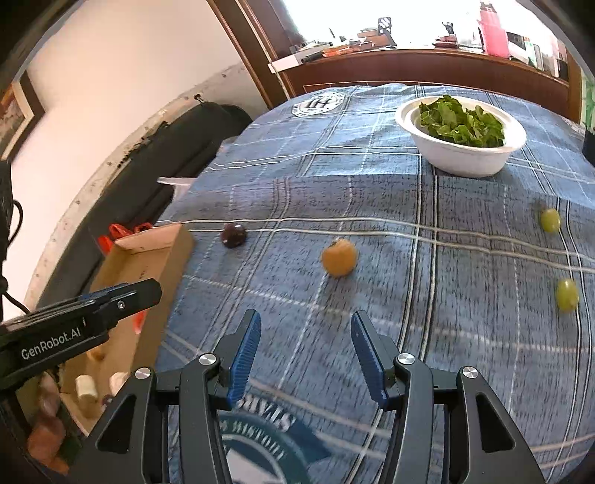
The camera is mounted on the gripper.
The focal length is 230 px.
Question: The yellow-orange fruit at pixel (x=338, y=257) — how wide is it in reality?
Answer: About 2.9 cm, judging by the image.

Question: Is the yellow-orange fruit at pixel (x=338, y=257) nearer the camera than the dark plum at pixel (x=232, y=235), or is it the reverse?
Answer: Going with the yellow-orange fruit.

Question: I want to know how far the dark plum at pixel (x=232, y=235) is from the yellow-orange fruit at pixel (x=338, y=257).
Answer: The distance is about 12.3 cm.

